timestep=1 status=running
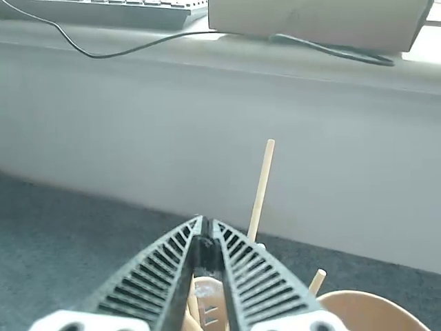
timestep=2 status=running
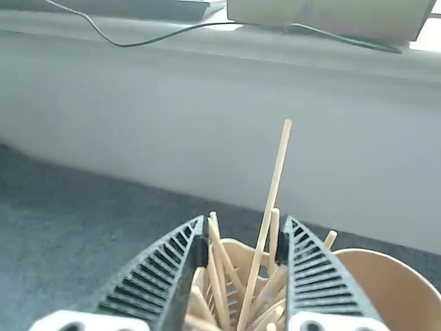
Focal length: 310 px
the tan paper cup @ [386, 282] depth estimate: 19.4 centimeters
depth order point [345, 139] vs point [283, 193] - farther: Point [283, 193]
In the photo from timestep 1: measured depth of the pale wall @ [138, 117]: 40.2 centimeters
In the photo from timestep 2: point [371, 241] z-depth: 43.8 centimeters
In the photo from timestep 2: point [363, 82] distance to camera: 32.4 centimeters
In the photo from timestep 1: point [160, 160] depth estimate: 43.5 centimeters
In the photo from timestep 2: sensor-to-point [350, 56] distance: 29.2 centimeters
